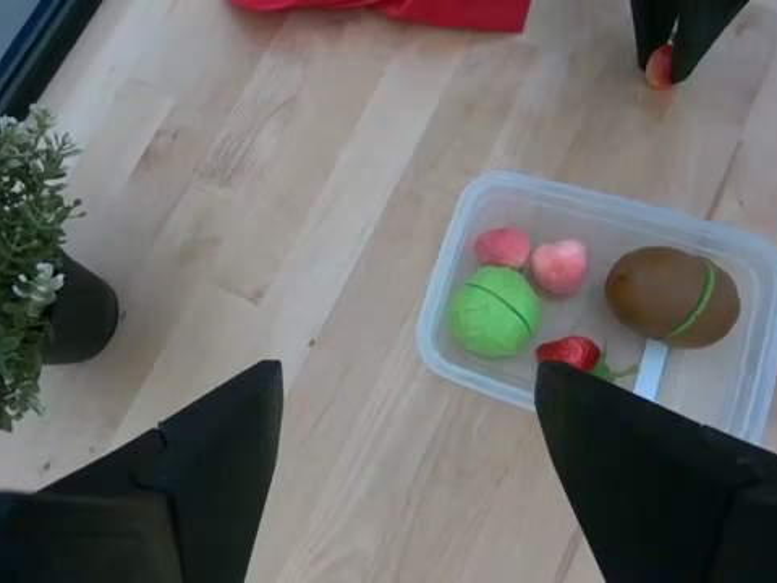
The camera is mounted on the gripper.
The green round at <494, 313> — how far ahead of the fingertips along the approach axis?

It's 0.173m.

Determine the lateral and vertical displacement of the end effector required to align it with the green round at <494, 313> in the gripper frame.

Shift 0.061m to the right and 0.052m down.

